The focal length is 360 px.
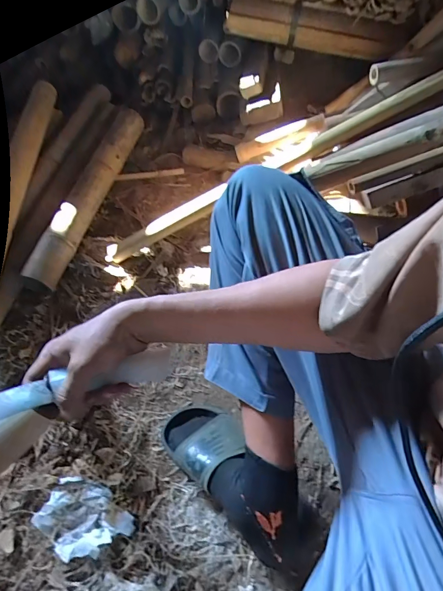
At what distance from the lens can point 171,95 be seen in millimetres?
1363

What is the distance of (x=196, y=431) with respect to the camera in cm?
61.6

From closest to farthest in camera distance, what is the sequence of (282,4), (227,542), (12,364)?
(227,542)
(12,364)
(282,4)

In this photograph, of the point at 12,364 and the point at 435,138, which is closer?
the point at 435,138

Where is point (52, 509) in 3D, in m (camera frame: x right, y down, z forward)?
(-0.283, 0.359, 0.606)

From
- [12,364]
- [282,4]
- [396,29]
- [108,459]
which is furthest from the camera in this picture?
[282,4]

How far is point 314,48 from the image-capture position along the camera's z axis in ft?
4.59

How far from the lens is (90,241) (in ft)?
3.15

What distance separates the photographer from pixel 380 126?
2.589ft

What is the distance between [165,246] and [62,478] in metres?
0.55

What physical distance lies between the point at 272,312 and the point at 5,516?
2.009 ft

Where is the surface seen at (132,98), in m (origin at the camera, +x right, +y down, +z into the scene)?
(-0.362, -0.804, 1.470)

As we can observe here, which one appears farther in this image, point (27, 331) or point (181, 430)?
point (27, 331)

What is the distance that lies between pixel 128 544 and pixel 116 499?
2.76 inches

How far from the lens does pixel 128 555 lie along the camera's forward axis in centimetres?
58.8

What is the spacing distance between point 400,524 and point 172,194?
94.9 cm

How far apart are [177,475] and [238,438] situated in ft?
0.43

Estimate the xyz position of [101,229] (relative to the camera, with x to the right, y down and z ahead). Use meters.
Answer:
(-0.339, -0.186, 1.015)

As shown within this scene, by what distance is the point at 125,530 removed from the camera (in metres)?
0.60

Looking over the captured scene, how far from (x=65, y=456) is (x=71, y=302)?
0.35 meters

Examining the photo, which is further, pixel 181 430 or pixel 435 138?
pixel 435 138

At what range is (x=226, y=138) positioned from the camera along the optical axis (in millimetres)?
1115

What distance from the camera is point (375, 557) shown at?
0.31 m
